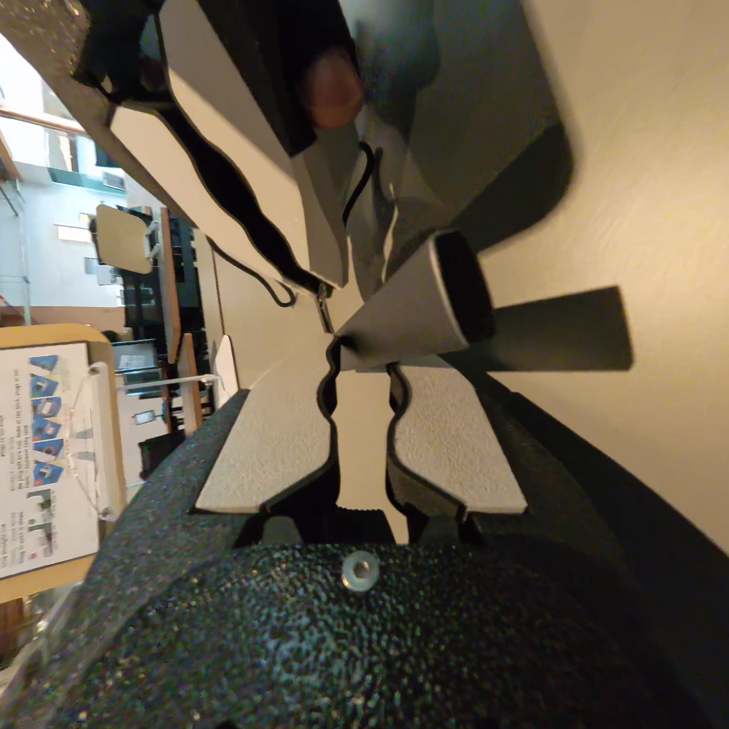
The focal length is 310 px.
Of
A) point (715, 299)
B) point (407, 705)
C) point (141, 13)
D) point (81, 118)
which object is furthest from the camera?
point (81, 118)

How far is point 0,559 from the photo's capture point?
370 mm

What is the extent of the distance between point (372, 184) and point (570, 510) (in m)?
0.154

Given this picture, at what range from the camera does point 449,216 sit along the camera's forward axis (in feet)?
0.379

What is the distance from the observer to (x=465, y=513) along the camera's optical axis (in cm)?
6.2

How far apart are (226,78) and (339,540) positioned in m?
0.218

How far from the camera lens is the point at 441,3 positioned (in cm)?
11.1

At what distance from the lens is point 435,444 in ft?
0.247

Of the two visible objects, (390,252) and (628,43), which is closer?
(628,43)

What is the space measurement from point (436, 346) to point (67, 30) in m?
0.134

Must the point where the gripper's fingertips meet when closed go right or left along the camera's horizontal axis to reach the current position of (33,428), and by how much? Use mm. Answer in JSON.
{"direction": "left", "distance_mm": 433}

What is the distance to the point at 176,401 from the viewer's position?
4.457 m

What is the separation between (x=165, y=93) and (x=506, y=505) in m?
0.164

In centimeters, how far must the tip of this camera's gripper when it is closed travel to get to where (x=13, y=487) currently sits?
53.1

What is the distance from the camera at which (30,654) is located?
4.317 metres

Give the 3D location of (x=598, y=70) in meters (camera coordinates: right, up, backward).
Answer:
(0.058, 0.073, -0.076)

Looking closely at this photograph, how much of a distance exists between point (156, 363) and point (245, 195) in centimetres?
262.1

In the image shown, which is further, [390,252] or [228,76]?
[390,252]

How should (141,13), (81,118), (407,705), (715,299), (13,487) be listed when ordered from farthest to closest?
(13,487) > (81,118) > (141,13) > (715,299) > (407,705)

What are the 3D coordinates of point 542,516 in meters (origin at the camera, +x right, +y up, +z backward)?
(0.035, -0.030, -0.060)

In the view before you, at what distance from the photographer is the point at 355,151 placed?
12.8cm

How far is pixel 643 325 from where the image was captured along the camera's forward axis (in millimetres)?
73

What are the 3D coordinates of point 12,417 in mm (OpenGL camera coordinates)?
(-455, -68, -396)

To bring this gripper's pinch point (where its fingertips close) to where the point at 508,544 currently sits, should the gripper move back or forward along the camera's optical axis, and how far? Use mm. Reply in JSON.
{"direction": "back", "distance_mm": 87}

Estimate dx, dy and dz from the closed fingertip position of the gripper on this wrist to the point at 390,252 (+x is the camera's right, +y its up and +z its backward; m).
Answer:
(0.013, 0.041, -0.001)

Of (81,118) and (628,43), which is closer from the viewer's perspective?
(628,43)

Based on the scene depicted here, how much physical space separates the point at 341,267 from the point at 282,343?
0.160m
